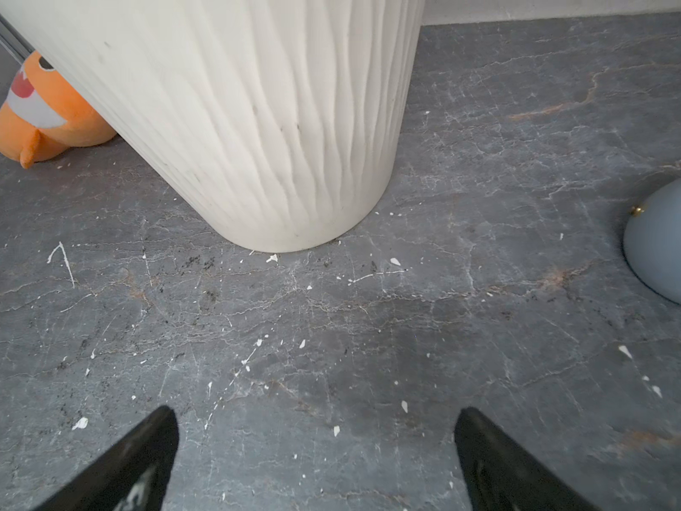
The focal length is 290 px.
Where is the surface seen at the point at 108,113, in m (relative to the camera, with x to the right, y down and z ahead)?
(-0.120, -0.069, 0.137)

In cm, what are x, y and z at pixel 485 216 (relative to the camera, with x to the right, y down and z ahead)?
(12.6, -3.2, 26.4)

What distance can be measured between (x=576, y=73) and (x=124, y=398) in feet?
1.735

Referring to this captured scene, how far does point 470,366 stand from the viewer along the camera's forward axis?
8.39 inches

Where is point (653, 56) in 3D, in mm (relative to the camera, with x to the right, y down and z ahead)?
(323, -194, 328)

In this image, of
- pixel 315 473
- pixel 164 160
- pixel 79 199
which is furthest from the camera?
pixel 79 199

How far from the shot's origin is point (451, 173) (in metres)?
0.288

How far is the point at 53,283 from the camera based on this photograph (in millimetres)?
274

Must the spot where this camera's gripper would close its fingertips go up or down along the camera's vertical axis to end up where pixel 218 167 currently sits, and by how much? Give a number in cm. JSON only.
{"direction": "up", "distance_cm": 9.7}

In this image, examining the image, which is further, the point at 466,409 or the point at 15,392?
the point at 15,392

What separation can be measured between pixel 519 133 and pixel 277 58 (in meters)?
0.279

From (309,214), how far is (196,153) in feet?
0.292

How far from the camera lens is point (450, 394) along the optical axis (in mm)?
206

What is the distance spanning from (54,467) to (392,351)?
0.897ft

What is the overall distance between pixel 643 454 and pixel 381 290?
0.178 m

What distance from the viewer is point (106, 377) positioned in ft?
0.750

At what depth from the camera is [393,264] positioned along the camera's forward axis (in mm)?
252

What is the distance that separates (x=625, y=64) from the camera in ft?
1.073

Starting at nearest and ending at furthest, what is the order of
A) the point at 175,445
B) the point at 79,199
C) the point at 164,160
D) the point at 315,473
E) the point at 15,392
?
the point at 175,445, the point at 164,160, the point at 315,473, the point at 15,392, the point at 79,199

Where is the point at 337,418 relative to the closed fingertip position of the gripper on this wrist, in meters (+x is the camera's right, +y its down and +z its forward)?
(0.006, 0.059, 0.110)

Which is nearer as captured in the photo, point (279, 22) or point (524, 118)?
point (279, 22)

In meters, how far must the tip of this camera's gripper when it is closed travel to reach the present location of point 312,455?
0.129

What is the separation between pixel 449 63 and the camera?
1.176ft

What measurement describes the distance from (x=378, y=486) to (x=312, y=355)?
8.9 cm

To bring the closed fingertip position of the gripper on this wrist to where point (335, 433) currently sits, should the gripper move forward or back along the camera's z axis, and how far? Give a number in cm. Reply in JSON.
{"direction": "forward", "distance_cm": 10.6}

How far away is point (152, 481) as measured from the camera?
0.248ft

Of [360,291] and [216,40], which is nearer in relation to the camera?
[216,40]
